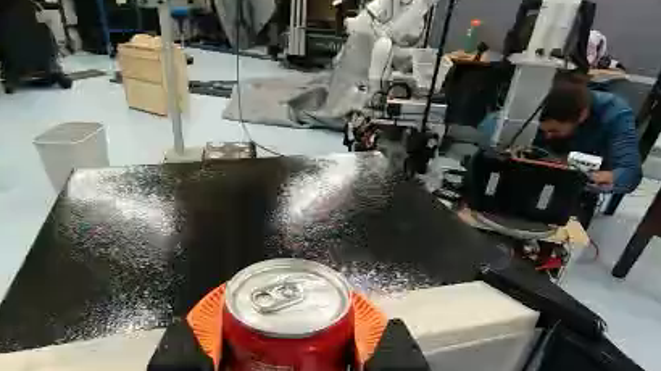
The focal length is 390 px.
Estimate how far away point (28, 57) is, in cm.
398.3
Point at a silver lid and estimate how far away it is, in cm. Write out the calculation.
Pixel: (286, 295)
Edges: (226, 297), (350, 297)
Apparent size = 350 - 226 = 124 px
True size ≈ 5.3 cm
Depth = focal length * true size / apparent size = 390 * 5.3 / 124 = 16.7 cm
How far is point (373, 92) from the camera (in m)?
2.373
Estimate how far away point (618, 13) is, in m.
2.572
